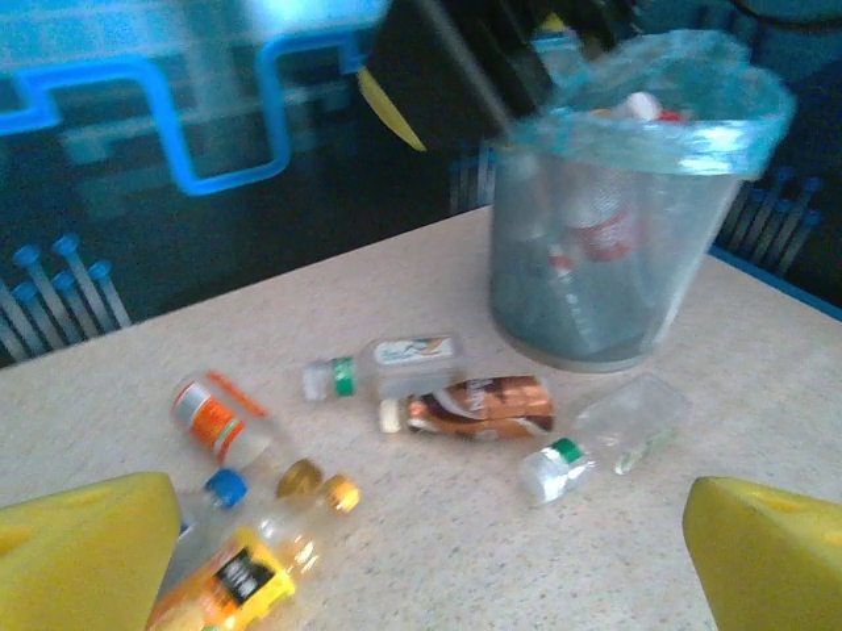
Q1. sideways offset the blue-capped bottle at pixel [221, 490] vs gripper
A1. Maybe 169 millimetres left.

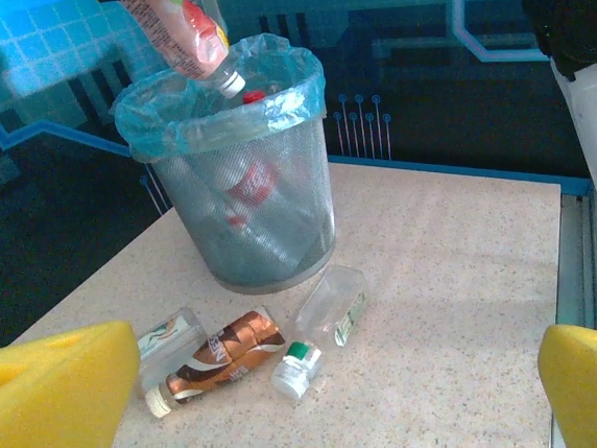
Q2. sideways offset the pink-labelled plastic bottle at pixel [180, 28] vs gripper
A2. Maybe 150 millimetres left.

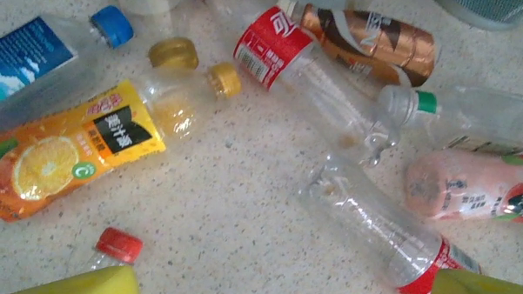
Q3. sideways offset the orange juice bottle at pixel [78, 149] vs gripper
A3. Maybe 144 millimetres left.

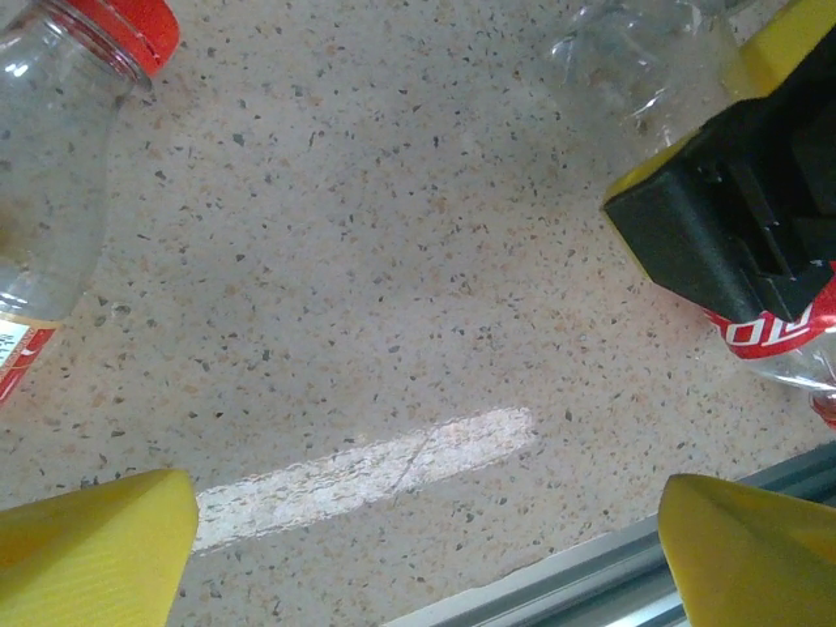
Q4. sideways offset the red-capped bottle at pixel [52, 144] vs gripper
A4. Maybe 114 millimetres left.

